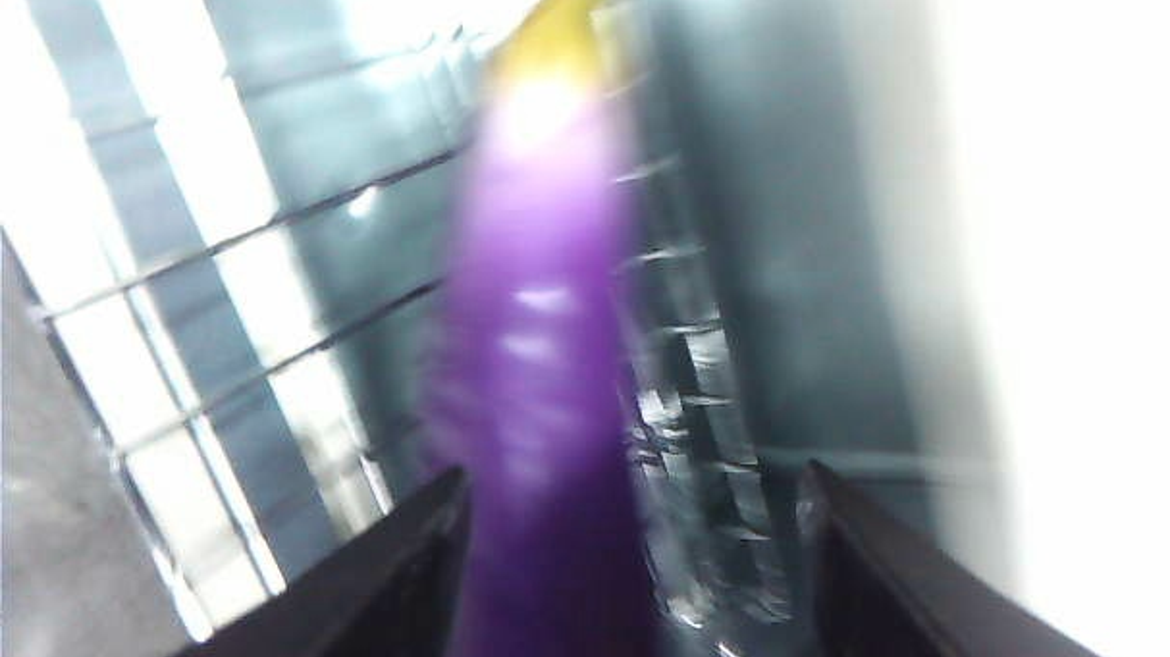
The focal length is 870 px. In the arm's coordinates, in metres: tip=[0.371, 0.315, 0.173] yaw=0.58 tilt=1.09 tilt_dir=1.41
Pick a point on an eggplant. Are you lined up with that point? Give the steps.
Eggplant: pixel (542, 463)
Where the gripper would land if it went straight down: (482, 503)
Gap right in the image: about 0.007 m
Gap up in the image: about 0.006 m
Image right, in the arm's axes = (cos(yaw), sin(yaw)) = (cos(0.58), sin(0.58)) = (0.836, 0.548)
Image up, in the arm's axes = (-sin(yaw), cos(yaw)) = (-0.548, 0.836)
Move = gap right * image right + gap up * image up = 0.007 * (0.836, 0.548) + 0.006 * (-0.548, 0.836) = (0.003, 0.009) m
Goal = tip + move = (0.371, 0.315) + (0.003, 0.009) = (0.374, 0.324) m
Distance to move = sqrt(0.003^2 + 0.009^2) = 0.009 m
Lined up (within 0.02 m)? 0.009 < 0.02, so yes
